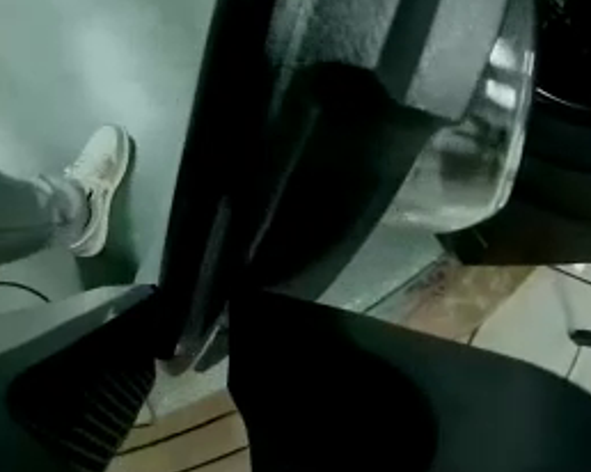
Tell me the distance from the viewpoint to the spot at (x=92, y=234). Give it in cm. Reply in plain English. In camera coordinates, the spot at (x=92, y=234) has a depth of 62.3 centimeters.
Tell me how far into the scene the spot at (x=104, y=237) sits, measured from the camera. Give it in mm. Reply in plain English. In camera coordinates, the spot at (x=104, y=237) has a depth of 645 millimeters.
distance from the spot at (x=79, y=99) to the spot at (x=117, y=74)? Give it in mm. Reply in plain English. Measured point to point, the spot at (x=79, y=99) and the spot at (x=117, y=74) are 111 millimeters apart.
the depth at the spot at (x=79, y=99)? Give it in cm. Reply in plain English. Seen from the camera, the spot at (x=79, y=99) lies at a depth of 63.0 centimeters.
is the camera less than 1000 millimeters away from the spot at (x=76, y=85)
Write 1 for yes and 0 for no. 1
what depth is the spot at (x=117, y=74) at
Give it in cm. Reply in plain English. The camera is separated from the spot at (x=117, y=74) by 64.7 centimeters.
